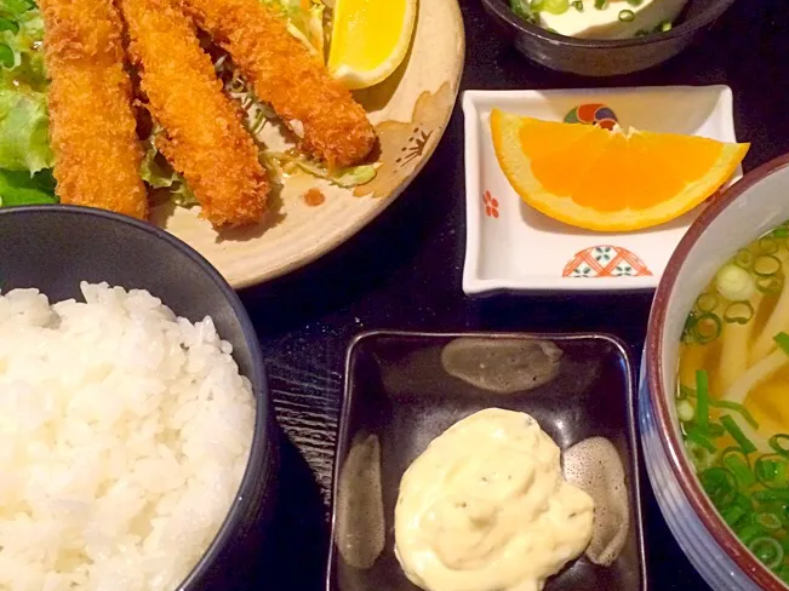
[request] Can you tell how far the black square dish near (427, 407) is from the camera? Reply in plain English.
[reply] The camera is 35.7 centimeters from the black square dish near (427, 407).
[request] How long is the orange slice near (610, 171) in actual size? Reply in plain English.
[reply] Roughly 7.8 centimeters at its longest.
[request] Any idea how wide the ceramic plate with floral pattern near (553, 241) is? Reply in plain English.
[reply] I'd put it at 8.3 centimeters.
